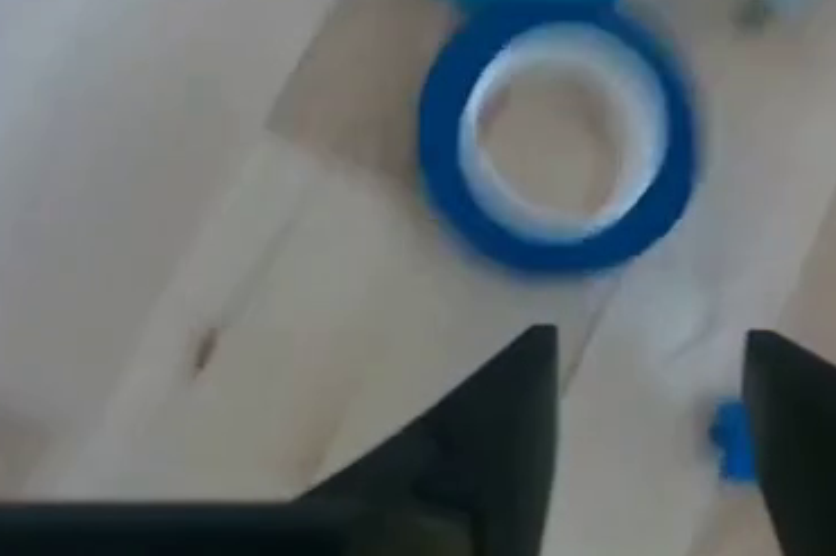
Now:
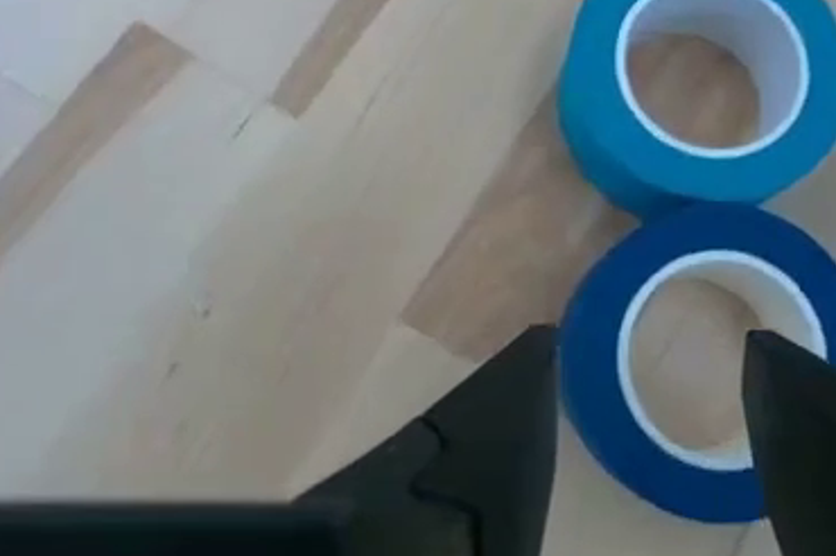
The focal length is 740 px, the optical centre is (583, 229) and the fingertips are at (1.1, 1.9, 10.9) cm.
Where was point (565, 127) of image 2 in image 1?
out of view
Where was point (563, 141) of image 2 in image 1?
out of view
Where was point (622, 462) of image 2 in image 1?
[470, 230]
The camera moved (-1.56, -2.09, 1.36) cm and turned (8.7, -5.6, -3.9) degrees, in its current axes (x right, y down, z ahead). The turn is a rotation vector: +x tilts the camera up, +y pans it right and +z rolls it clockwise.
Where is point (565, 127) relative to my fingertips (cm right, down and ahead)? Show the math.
Match in image 1: out of view, so can't triangulate
Depth ≈ 16.6 cm
Right of the camera = (x − centre x) × depth ÷ focal length = (565 − 583) × 16.6 ÷ 740 = -0.4 cm
Down from the camera = (y − centre y) × depth ÷ focal length = (127 − 229) × 16.6 ÷ 740 = -2.3 cm
From the fingertips = (right, down, depth) − fingertips = (-0.4, -2.3, 16.6) − (1.1, 1.9, 10.9) = (-1.5, -4.2, 5.7) cm
Would the fingertips close on that exact spot? no
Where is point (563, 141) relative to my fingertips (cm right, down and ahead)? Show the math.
Match in image 1: out of view, so can't triangulate
Depth ≈ 17.6 cm
Right of the camera = (x − centre x) × depth ÷ focal length = (563 − 583) × 17.6 ÷ 740 = -0.5 cm
Down from the camera = (y − centre y) × depth ÷ focal length = (141 − 229) × 17.6 ÷ 740 = -2.1 cm
From the fingertips = (right, down, depth) − fingertips = (-0.5, -2.1, 17.6) − (1.1, 1.9, 10.9) = (-1.6, -4.0, 6.7) cm
Would the fingertips close on that exact spot? no
